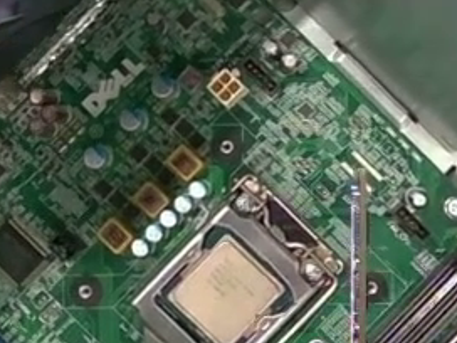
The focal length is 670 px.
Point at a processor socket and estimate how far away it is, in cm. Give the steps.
Position in the image: (256, 269)
Edge pixels: (189, 242), (281, 328)
Size in the image = sqrt((281 - 189)^2 + (328 - 242)^2) = 126 px
Real size ≈ 4.6 cm
Depth = focal length * real size / size in the image = 670 * 4.6 / 126 = 24.5 cm
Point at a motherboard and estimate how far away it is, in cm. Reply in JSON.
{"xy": [88, 318], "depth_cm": 24.9}
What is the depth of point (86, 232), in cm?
24.9
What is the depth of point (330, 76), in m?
0.252
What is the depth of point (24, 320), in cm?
24.8
